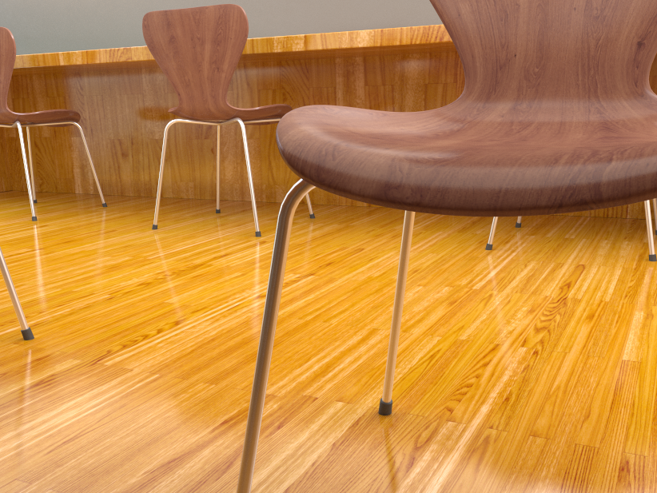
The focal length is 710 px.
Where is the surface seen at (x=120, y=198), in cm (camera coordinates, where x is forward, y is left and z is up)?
(320, 93, 21)

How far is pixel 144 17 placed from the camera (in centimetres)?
224

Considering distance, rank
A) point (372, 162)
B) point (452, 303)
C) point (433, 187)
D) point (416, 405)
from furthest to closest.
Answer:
point (452, 303) > point (416, 405) > point (372, 162) > point (433, 187)

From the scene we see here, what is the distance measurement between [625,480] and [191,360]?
675mm

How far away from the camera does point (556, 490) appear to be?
734mm

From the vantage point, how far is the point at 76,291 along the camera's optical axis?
1606 mm

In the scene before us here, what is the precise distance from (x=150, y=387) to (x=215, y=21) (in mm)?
1387

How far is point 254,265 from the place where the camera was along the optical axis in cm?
181

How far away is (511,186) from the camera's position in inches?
18.0

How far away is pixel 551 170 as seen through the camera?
46cm

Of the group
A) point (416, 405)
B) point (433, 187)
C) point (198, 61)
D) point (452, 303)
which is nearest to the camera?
point (433, 187)

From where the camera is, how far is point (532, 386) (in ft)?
3.29

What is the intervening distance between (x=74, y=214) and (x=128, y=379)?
184cm

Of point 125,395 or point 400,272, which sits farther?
point 125,395

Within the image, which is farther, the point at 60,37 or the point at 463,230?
the point at 60,37

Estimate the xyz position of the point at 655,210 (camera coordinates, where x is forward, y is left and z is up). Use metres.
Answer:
(2.03, -0.94, 0.10)

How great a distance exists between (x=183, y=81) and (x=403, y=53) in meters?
0.79

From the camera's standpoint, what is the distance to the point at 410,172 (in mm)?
495

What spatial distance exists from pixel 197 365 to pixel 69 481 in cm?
36

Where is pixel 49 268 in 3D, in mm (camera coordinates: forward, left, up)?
(1848, 724, -56)

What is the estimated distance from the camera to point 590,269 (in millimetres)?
1663

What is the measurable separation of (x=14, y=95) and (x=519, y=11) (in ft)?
10.8

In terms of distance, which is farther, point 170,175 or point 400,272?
point 170,175
